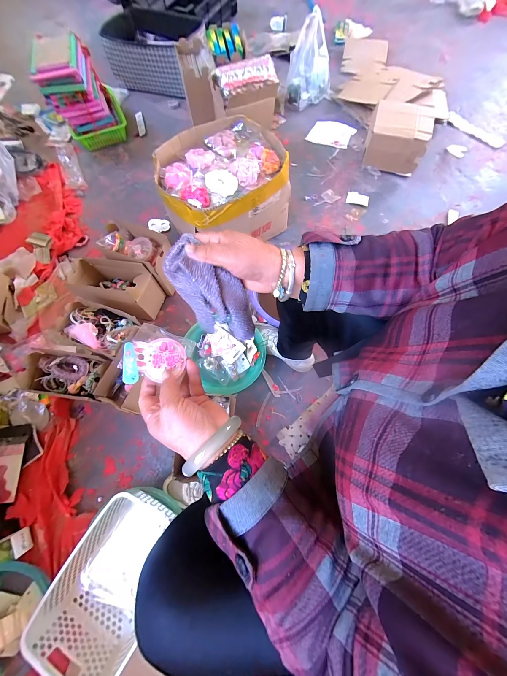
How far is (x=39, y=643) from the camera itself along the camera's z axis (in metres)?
0.46

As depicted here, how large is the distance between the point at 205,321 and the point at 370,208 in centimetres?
103.6

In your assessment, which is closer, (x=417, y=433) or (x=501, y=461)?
(x=501, y=461)

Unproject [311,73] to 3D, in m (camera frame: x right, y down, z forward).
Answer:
(0.292, -1.332, 1.238)

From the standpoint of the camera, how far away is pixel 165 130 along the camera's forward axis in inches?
48.52

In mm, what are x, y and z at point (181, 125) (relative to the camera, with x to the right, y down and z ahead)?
(-357, -1056, 1222)

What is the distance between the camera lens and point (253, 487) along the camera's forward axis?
22.7 cm

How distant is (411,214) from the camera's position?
3.376 feet

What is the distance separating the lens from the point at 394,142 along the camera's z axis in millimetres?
1020

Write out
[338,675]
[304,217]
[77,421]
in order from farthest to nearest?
[304,217] → [77,421] → [338,675]

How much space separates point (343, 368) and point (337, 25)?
2472 millimetres

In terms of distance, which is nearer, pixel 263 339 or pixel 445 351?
pixel 445 351

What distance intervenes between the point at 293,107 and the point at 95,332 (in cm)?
151.3

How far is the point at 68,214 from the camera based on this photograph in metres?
1.02

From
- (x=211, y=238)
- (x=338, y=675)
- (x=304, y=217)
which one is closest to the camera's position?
(x=338, y=675)

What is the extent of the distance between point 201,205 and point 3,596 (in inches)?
42.82

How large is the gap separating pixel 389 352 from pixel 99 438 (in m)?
0.82

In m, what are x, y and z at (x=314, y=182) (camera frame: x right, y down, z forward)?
(0.272, -0.697, 1.100)

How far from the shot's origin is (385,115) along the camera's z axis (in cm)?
101.6

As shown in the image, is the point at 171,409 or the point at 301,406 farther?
the point at 301,406

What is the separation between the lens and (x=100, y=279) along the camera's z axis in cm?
78.9

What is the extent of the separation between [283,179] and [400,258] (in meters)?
0.59

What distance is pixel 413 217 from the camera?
102.4 cm
